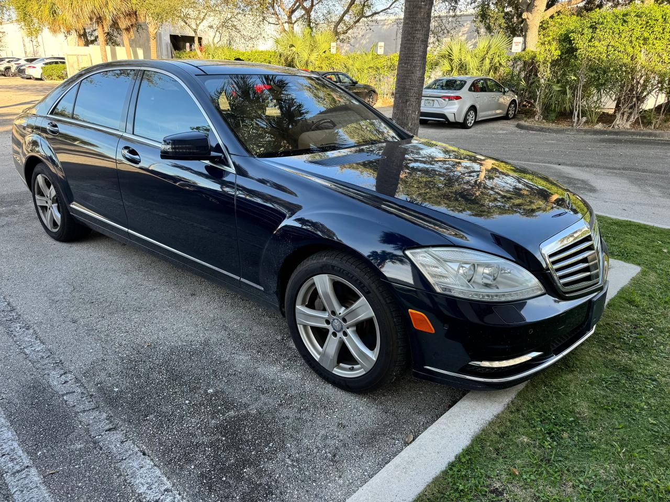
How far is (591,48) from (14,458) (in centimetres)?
1409

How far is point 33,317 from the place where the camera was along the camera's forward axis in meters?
3.46

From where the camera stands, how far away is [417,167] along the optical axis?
3.09 meters

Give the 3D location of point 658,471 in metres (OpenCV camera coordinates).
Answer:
(1.37, 0.93, 2.12)

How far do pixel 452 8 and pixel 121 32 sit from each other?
2364cm

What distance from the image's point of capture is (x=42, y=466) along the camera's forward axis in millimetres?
2189

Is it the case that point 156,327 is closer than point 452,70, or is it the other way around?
point 156,327

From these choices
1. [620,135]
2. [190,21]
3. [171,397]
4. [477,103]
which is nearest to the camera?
[171,397]

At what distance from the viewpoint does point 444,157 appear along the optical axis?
11.1 ft

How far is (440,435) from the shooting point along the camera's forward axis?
236 centimetres

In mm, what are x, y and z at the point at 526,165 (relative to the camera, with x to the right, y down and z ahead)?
(3379, -1507, 8828)

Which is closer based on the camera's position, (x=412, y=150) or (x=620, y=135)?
(x=412, y=150)

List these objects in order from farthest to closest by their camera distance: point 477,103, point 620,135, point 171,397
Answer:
point 477,103 → point 620,135 → point 171,397

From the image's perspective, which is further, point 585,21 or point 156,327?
point 585,21

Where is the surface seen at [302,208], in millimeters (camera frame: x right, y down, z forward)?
(-173, -226, 2654)

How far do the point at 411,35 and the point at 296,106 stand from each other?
9.79 feet

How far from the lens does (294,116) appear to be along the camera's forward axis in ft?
11.3

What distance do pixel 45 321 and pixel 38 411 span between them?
106 cm

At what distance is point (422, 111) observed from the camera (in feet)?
47.1

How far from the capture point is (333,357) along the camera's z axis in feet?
8.88

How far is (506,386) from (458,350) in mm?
316

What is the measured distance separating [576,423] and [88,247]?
4275mm

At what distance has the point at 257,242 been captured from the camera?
2873mm
